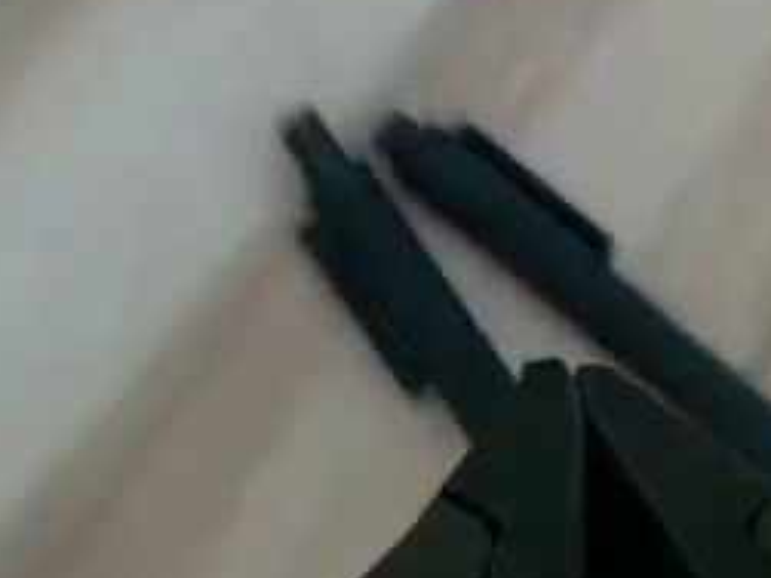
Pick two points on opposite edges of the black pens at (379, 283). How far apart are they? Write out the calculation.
Physical size ~ 1.3 cm
Edge pixels: (347, 306), (426, 252)
Size in the image = sqrt((426 - 347)**2 + (306 - 252)**2) = 96 px
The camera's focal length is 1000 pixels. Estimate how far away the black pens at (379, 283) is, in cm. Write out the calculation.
Depth = focal length * physical size / size in the image = 1000 * 1.3 / 96 = 13.5 cm
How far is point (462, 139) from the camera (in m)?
0.146
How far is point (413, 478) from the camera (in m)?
0.140
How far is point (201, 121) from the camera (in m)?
0.141
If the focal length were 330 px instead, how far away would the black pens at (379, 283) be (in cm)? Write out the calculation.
Depth = focal length * physical size / size in the image = 330 * 1.3 / 96 = 4.5 cm
